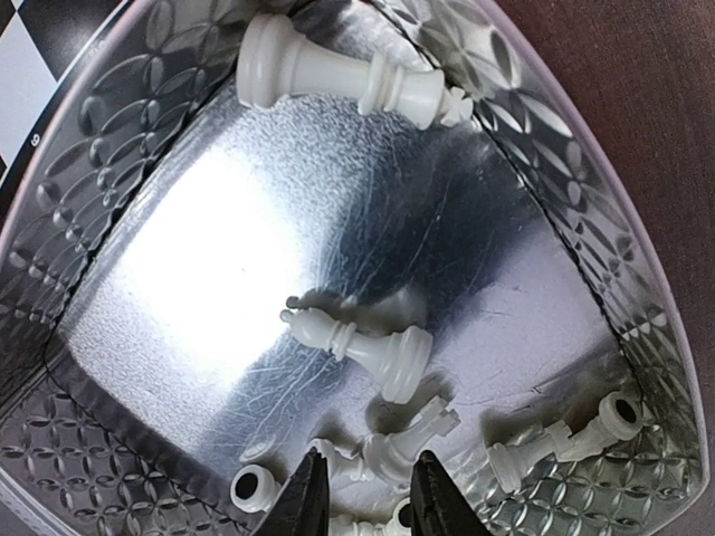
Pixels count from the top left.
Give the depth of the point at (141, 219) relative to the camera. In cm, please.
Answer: 9.0
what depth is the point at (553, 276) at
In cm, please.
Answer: 9.3
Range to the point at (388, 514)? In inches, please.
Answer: 5.1
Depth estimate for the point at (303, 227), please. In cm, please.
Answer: 9.0
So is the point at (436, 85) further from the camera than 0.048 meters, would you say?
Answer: yes
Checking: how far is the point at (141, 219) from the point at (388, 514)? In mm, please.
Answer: 138
